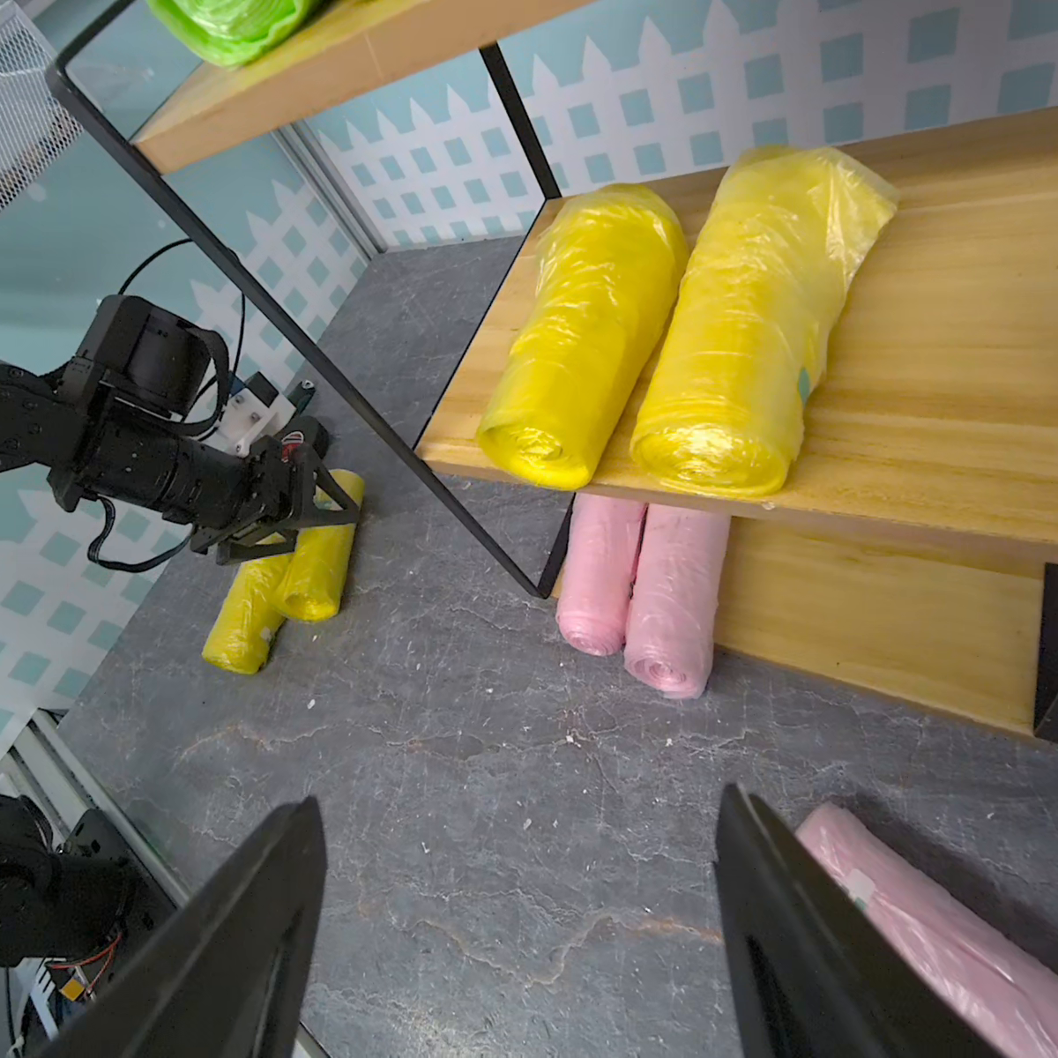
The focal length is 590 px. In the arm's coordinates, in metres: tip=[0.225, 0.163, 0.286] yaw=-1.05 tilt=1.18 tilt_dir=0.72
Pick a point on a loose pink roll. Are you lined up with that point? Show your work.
Loose pink roll: at (961, 953)
Spot straight below the gripper: (755, 963)
Error right in the image ≈ 0.082 m
Error up in the image ≈ -0.001 m
Image right, in the arm's axes = (cos(yaw), sin(yaw)) = (cos(-1.05), sin(-1.05)) = (0.498, -0.867)
Image up, in the arm's axes = (-sin(yaw), cos(yaw)) = (0.867, 0.498)
Move = error right × image right + error up × image up = 0.082 × (0.498, -0.867) + (-0.001) × (0.867, 0.498) = (0.040, -0.072) m
New position = tip + move = (0.225, 0.163) + (0.040, -0.072) = (0.265, 0.091) m
Distance to move = √(0.040² + (-0.072)²) = 0.082 m
Lined up (within 0.02 m)? 0.082 ≥ 0.02, so no
